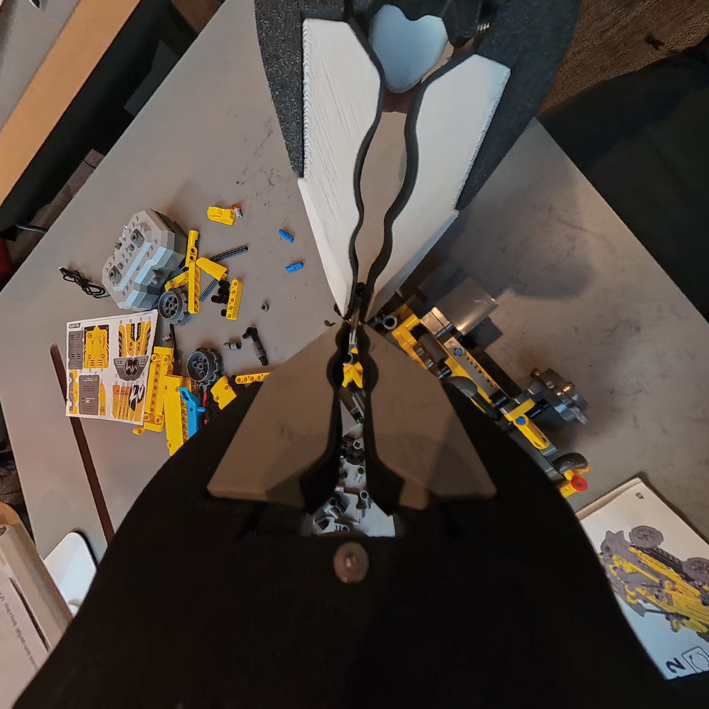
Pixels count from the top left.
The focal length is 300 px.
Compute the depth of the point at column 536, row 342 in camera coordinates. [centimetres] Approx. 20.5 centimetres
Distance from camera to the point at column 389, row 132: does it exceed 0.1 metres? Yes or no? Yes
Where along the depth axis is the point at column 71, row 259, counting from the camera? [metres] Approx. 0.409 metres
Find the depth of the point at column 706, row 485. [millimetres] Approx. 171 millimetres
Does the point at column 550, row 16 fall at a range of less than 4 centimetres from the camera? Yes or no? No
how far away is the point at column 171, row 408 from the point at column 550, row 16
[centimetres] Approx. 36.7 centimetres
